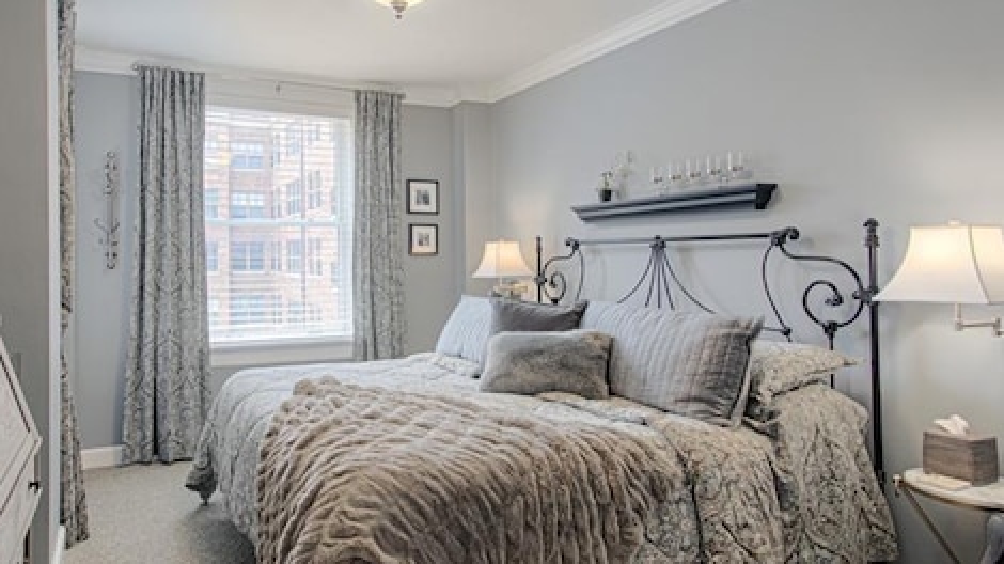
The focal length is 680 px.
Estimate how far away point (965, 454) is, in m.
2.08
